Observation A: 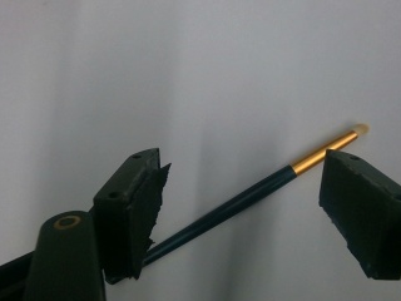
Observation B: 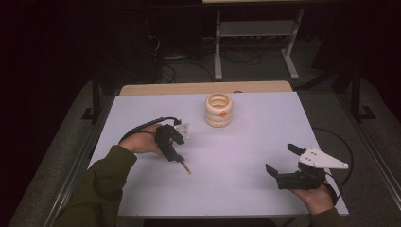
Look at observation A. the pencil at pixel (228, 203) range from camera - 14.0 centimeters
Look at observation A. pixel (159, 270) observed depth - 14.6 centimeters
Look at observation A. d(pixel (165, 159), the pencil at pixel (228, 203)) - 4.1 centimeters
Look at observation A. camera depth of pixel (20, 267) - 6.6 centimeters
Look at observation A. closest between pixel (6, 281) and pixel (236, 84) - pixel (6, 281)
